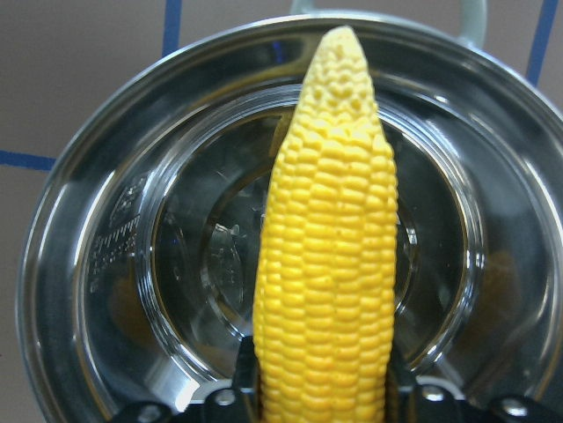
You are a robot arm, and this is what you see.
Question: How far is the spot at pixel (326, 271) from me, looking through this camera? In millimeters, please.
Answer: 118 mm

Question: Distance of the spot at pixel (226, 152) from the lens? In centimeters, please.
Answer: 22.1 cm

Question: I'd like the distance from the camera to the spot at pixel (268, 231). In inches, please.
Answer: 5.0 in

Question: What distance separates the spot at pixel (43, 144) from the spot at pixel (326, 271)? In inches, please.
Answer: 9.5 in

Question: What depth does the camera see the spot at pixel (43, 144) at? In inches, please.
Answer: 10.7 in

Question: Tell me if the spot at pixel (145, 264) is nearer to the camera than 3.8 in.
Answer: No

